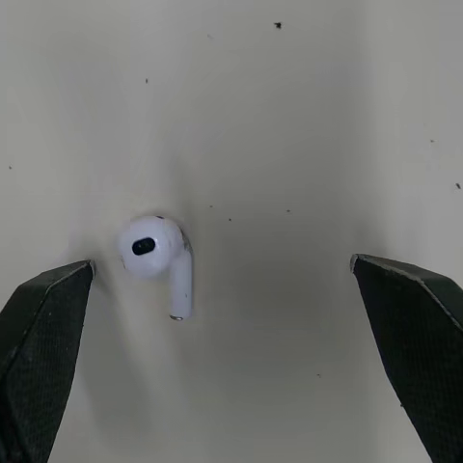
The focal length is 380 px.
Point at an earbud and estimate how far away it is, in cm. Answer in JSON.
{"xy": [154, 246], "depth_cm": 10.1}
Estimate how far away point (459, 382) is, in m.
0.06
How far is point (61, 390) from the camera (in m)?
0.08
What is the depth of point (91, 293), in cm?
11.0
